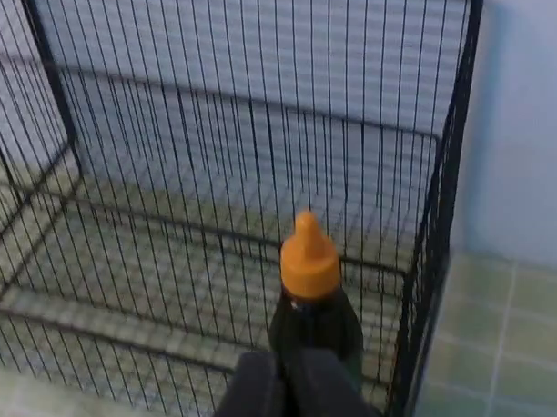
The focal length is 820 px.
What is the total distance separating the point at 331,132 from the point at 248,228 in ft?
0.469

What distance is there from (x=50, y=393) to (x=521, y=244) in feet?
1.316

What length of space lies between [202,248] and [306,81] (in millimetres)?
201

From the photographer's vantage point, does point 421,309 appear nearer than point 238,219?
Yes

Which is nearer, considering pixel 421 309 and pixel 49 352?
pixel 421 309

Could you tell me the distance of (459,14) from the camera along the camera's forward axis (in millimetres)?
548

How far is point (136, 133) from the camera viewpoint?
0.745 meters

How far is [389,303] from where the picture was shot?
2.256 feet

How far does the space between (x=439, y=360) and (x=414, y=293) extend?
6.9 centimetres

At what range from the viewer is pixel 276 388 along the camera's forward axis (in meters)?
0.102

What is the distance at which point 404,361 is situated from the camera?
22.79 inches

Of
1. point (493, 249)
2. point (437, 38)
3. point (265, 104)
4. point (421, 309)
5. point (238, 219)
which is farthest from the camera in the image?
point (238, 219)

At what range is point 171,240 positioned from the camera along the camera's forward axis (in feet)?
2.507

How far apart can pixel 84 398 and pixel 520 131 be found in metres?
0.389

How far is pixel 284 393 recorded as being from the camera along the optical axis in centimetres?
10.0

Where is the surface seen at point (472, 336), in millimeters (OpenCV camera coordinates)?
(153, 101, 658)

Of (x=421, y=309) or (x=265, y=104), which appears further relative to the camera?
(x=265, y=104)

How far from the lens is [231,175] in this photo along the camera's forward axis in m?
0.742

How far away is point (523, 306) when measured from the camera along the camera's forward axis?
2.214 feet

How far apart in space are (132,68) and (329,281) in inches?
12.37

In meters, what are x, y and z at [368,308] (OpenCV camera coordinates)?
(0.074, 0.083, 0.685)

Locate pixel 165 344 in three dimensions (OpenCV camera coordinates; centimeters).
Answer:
(-9.3, 11.2, 67.5)

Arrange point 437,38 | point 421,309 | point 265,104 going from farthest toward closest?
point 265,104 → point 421,309 → point 437,38
